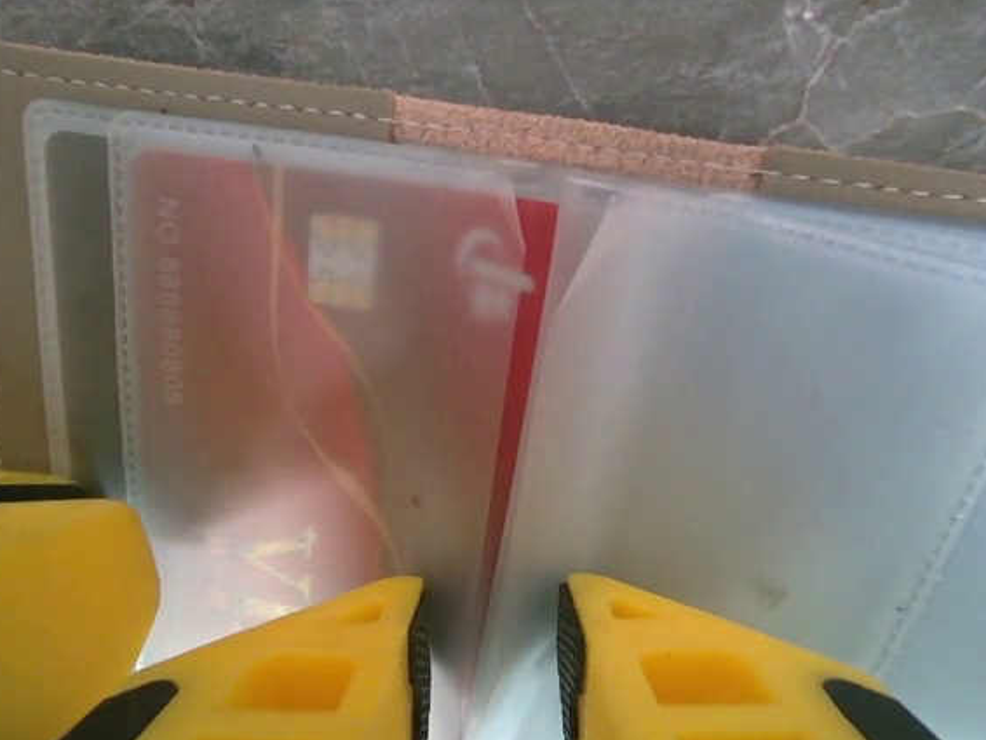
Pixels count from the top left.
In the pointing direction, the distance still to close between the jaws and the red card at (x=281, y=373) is 0.3 in.
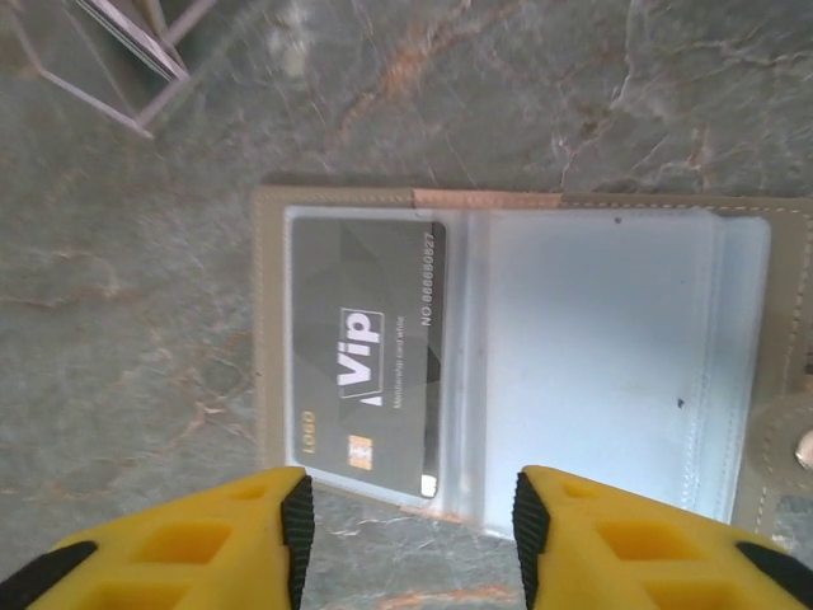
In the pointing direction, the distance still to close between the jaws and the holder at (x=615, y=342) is 1.5 in.
